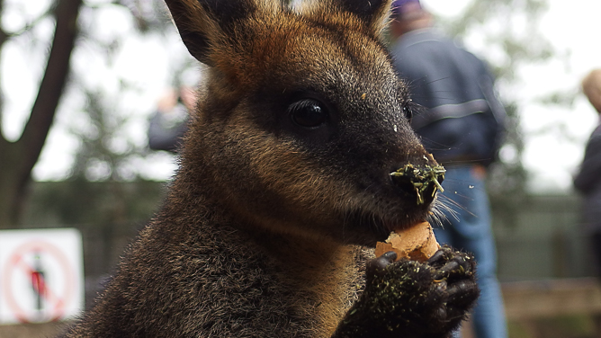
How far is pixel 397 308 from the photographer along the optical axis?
7.39 feet

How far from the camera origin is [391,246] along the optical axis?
2.54m

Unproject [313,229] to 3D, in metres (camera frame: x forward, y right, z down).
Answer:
(2.73, 0.04, 0.20)

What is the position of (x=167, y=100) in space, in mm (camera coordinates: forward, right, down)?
(6513, -1038, -538)

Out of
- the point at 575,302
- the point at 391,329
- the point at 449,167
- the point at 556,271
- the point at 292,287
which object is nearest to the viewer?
the point at 391,329

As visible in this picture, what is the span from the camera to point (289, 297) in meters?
2.73

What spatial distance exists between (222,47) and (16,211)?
12073mm

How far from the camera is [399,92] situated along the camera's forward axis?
118 inches

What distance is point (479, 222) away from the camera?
649 cm

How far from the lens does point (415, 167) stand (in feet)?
8.26

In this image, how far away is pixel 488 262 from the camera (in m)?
6.52

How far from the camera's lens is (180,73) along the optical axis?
12818 mm

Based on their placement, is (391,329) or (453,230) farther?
(453,230)

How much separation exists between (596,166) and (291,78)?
18.5 feet

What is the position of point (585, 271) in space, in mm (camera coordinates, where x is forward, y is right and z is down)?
(19135, 6641, 2401)

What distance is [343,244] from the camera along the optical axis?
9.18 feet

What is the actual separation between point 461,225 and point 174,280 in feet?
13.3

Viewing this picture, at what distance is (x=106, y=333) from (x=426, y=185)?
4.04ft

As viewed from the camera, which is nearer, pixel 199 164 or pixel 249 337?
pixel 249 337

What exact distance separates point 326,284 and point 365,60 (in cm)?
80

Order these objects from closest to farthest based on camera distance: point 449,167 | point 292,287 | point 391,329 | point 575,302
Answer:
point 391,329 → point 292,287 → point 449,167 → point 575,302

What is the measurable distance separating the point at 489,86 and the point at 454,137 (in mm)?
828

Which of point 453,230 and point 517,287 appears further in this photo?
point 517,287
